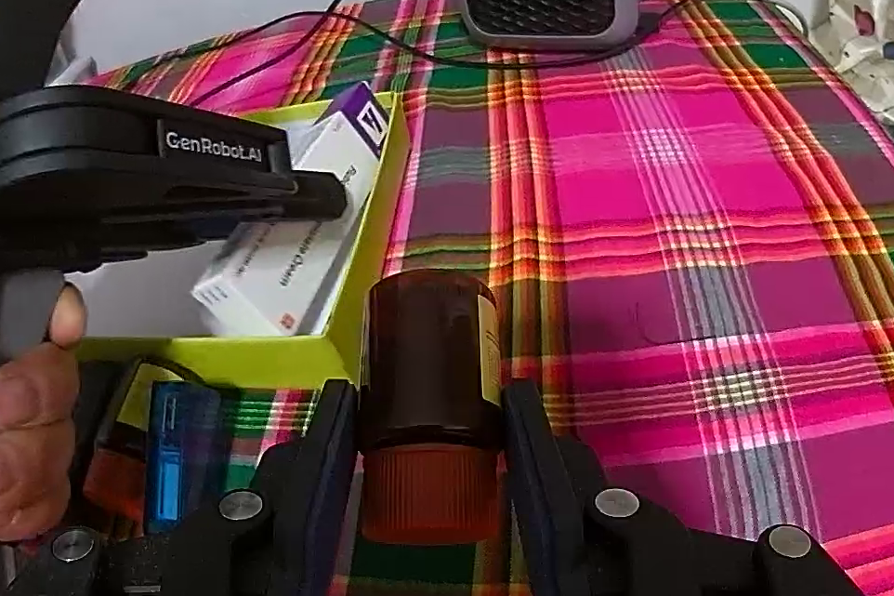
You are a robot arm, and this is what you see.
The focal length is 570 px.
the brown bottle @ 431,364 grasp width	2.8 cm
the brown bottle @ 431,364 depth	11.2 cm
